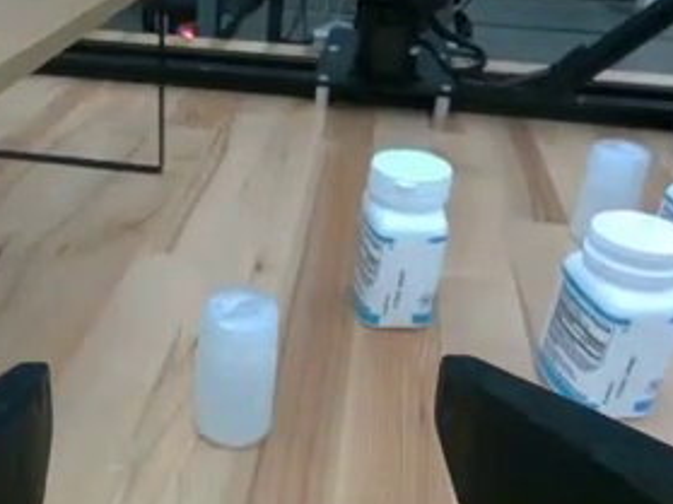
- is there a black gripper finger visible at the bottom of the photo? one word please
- yes
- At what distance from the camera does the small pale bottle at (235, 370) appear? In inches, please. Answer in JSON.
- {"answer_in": 12}
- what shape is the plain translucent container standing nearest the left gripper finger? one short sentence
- it's shaped like an upright cylinder.
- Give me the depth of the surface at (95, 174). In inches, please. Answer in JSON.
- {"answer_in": 22}
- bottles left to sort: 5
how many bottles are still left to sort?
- 5 bottles
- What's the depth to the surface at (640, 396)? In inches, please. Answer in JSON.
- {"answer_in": 15}
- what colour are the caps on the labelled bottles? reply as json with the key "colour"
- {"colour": "white"}
